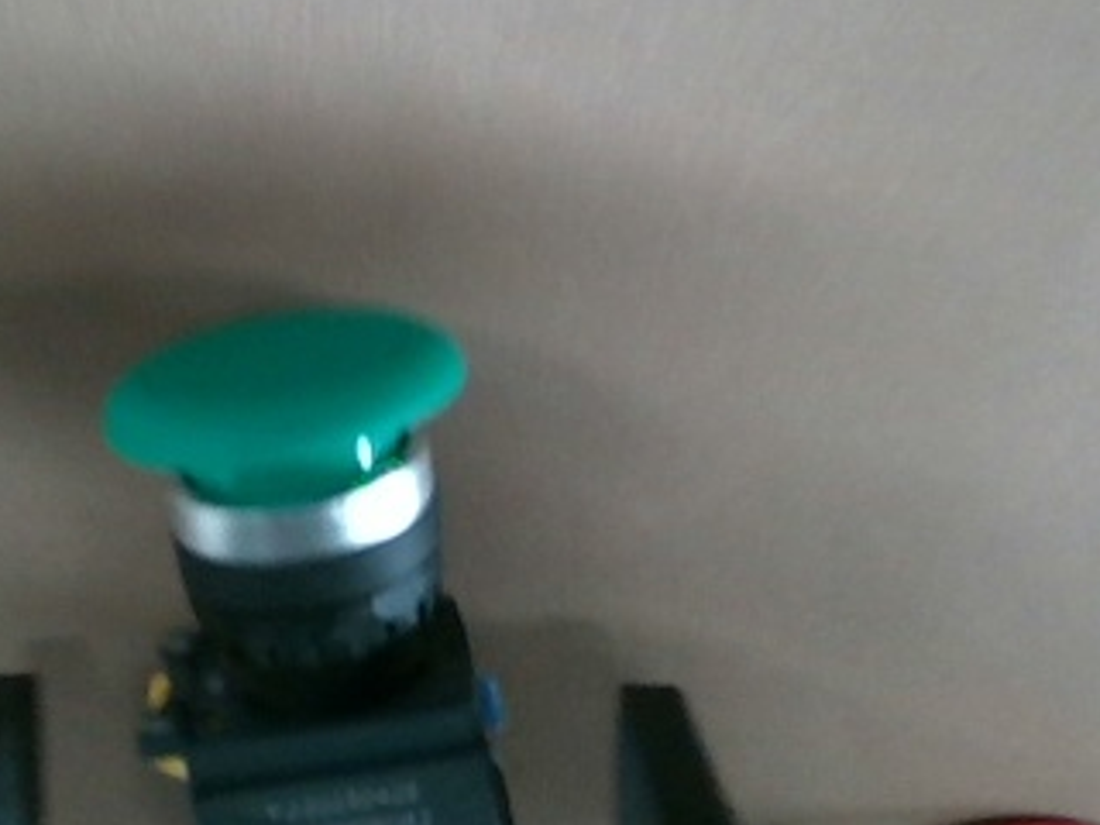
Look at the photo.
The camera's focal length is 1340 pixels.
Query: wondering how long the green button located at (283, 407) is
Measure in centimeters. No need to be exact.
Result: approximately 4 cm
